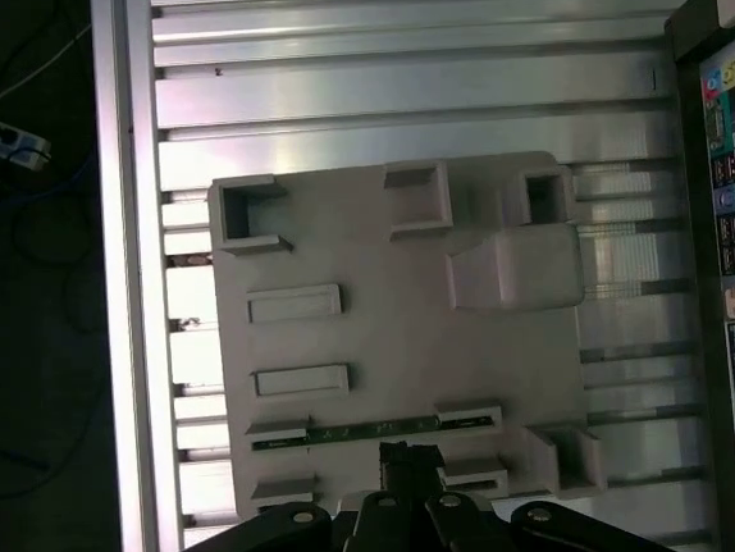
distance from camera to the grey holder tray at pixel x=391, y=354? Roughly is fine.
0.31 meters
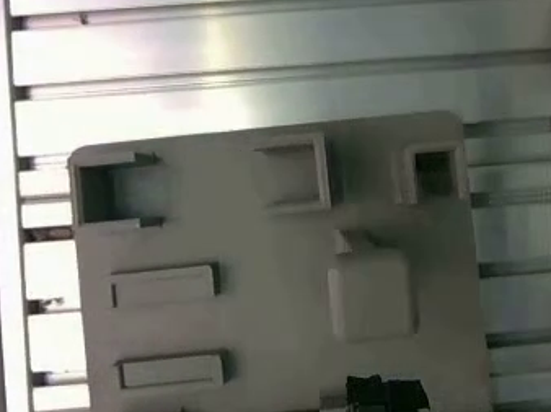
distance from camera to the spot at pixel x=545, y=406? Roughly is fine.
0.36 meters
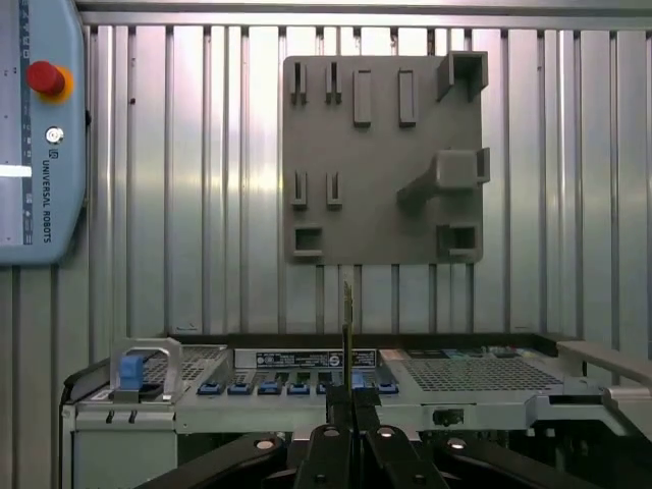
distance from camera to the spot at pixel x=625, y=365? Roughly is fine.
0.29 meters
